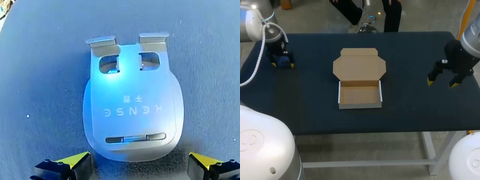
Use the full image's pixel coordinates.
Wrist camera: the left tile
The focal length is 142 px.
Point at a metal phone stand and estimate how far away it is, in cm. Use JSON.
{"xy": [133, 108], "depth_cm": 9.5}
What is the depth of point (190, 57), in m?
0.118
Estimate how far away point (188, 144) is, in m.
0.112
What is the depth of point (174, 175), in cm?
10.9
